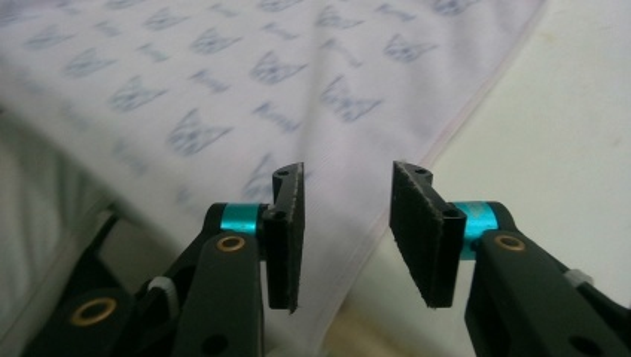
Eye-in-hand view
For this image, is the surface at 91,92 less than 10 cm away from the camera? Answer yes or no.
No

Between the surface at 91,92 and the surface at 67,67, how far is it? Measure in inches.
Around 1.4 in

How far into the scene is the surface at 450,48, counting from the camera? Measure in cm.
Around 23.4 cm

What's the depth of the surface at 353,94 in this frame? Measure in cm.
Around 20.9 cm

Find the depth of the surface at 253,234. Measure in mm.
Around 76 mm

